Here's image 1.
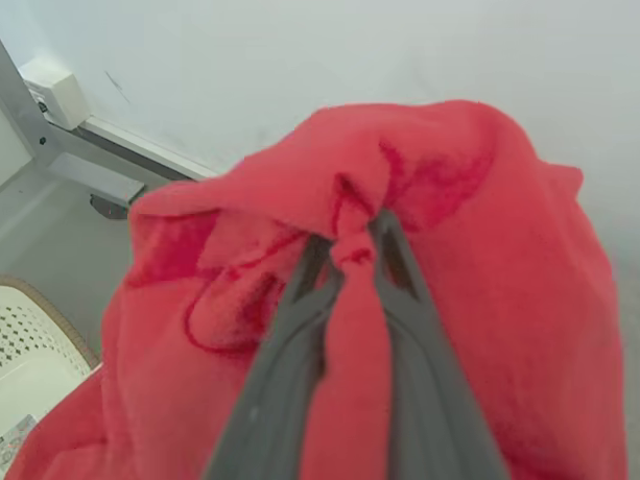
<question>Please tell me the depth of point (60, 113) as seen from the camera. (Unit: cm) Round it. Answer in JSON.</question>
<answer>{"answer_cm": 77}</answer>
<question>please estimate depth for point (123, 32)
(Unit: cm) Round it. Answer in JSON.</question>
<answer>{"answer_cm": 59}</answer>
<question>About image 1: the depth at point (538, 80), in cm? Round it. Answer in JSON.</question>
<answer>{"answer_cm": 40}</answer>
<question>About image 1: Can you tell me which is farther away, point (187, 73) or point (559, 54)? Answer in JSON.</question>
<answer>{"answer": "point (187, 73)"}</answer>
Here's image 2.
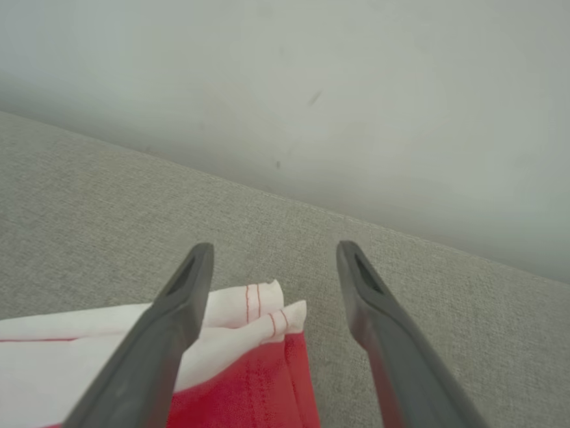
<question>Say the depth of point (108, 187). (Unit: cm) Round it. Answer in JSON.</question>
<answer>{"answer_cm": 21}</answer>
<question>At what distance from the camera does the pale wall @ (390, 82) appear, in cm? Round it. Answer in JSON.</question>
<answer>{"answer_cm": 26}</answer>
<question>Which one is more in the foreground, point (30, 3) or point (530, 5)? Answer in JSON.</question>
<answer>{"answer": "point (530, 5)"}</answer>
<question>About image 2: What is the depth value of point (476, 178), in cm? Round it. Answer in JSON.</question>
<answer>{"answer_cm": 29}</answer>
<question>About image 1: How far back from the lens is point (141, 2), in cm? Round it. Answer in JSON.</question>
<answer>{"answer_cm": 54}</answer>
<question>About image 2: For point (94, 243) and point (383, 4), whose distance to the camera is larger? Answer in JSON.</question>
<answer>{"answer": "point (383, 4)"}</answer>
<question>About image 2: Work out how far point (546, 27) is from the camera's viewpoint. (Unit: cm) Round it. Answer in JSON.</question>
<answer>{"answer_cm": 20}</answer>
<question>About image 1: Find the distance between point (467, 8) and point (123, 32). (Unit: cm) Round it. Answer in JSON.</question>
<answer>{"answer_cm": 40}</answer>
